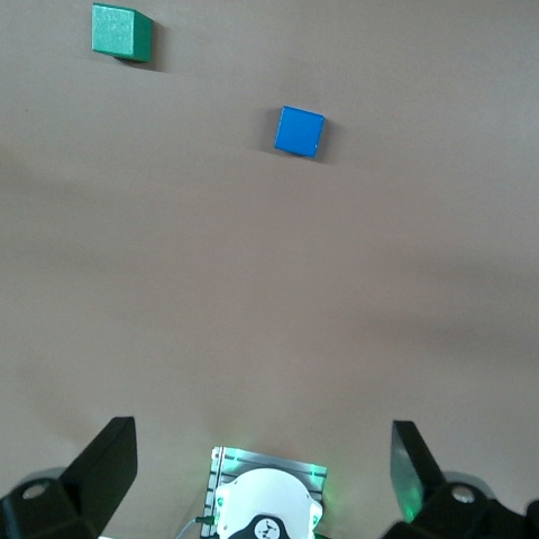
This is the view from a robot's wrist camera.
What depth does the camera see the blue block near [301, 130] at?
(a) 359 mm (b) 510 mm
(b) 510 mm
Tell me how wide the blue block near [301, 130] is.
(a) 52 mm (b) 19 mm (c) 84 mm (d) 32 mm
(a) 52 mm
